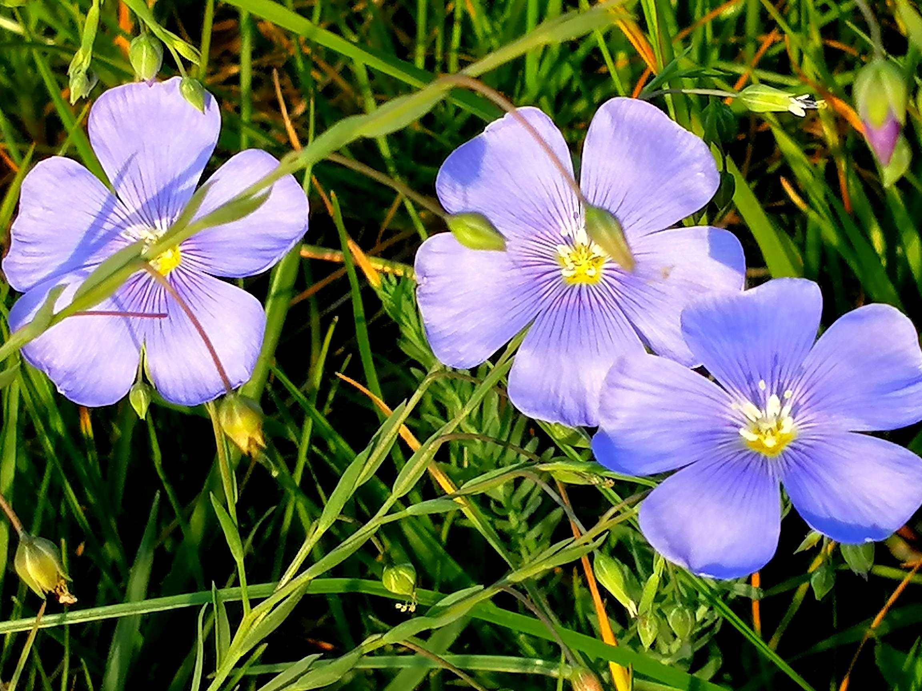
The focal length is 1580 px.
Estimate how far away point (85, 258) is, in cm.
18.7
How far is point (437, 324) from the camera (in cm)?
17.7
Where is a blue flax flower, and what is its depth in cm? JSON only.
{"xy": [568, 259], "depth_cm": 18.7}
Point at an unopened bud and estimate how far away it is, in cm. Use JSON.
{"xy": [880, 105], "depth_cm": 15.0}
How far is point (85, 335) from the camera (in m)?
0.182
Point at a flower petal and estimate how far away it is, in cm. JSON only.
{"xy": [153, 146], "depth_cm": 18.7}
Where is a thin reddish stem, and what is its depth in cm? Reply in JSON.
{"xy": [193, 323], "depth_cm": 16.4}
